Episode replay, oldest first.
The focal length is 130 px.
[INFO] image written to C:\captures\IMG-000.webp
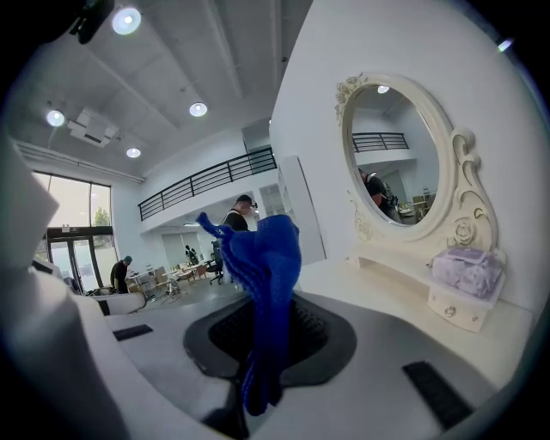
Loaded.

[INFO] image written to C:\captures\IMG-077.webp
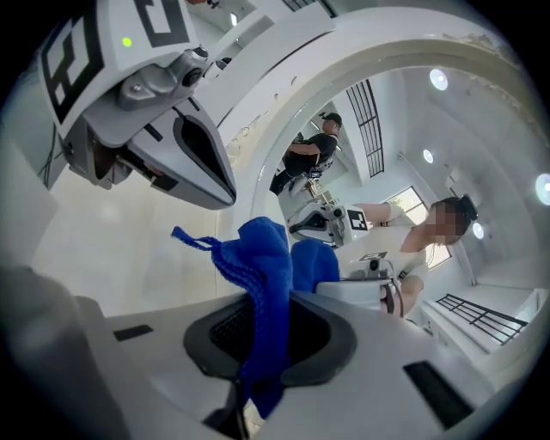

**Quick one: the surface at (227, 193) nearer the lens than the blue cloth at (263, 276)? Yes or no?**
no

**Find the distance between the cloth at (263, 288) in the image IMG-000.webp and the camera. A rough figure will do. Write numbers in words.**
eight centimetres

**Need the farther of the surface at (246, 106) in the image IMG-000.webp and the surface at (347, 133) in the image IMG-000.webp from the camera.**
the surface at (246, 106) in the image IMG-000.webp

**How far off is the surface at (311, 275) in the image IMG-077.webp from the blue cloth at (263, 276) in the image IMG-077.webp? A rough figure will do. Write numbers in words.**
eight centimetres

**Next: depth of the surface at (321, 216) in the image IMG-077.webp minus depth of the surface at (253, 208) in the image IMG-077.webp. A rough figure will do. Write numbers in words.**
four centimetres

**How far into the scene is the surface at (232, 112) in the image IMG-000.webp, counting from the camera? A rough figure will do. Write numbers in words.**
three hundred forty-one centimetres

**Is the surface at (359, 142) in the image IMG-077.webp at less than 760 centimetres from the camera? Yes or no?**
yes

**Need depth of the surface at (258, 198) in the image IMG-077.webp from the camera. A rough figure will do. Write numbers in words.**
twenty-three centimetres

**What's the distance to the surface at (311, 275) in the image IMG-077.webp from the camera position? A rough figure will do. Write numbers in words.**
fourteen centimetres

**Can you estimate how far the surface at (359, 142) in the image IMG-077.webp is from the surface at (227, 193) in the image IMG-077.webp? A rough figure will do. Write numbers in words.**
five hundred thirty-five centimetres

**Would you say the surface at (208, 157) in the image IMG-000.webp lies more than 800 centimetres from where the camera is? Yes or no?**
no

